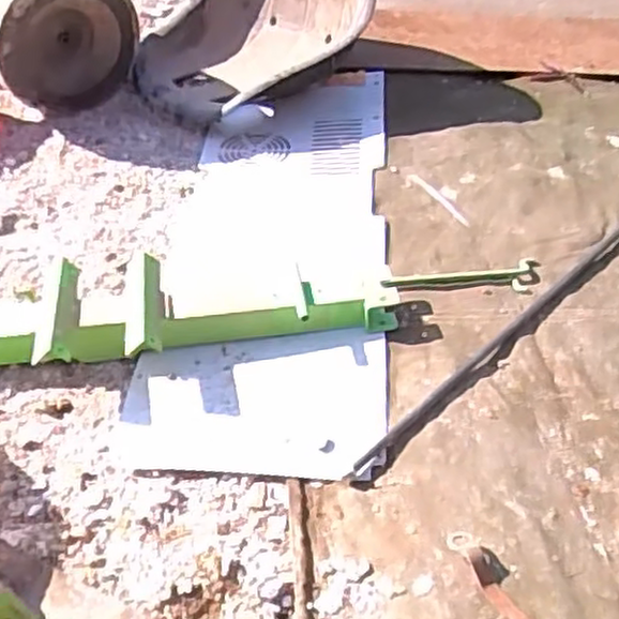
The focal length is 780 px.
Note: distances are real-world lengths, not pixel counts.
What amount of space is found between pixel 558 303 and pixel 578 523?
300mm

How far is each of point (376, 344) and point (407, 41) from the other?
74.4 centimetres

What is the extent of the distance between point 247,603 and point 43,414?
328 millimetres

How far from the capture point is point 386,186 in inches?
44.44

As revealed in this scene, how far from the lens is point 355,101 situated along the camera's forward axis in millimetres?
1289

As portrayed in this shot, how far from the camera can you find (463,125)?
48.55 inches

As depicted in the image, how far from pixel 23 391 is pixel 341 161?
0.562m

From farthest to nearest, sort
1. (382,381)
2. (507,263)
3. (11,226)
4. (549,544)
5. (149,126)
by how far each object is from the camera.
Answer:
(149,126) > (11,226) > (507,263) > (382,381) > (549,544)

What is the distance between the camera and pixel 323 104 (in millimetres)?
1301

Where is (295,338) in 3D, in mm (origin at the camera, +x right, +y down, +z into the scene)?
(-17, 36, 947)

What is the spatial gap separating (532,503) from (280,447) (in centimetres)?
26.6

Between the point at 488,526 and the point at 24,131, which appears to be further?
the point at 24,131

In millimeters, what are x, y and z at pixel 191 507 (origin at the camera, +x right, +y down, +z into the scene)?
(-119, 199, 793)

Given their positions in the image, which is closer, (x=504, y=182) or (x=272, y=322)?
(x=272, y=322)

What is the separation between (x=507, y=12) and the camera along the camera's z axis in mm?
1494

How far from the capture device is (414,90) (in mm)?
1308

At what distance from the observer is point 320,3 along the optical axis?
1.322 metres

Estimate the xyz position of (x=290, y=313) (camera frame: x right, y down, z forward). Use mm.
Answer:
(-22, 4, 935)

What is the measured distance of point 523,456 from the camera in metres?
0.804

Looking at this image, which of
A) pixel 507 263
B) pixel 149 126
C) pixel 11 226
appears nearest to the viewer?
pixel 507 263

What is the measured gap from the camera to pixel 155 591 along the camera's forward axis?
0.724m

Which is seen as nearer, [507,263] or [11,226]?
[507,263]

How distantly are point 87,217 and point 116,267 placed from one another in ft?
0.413
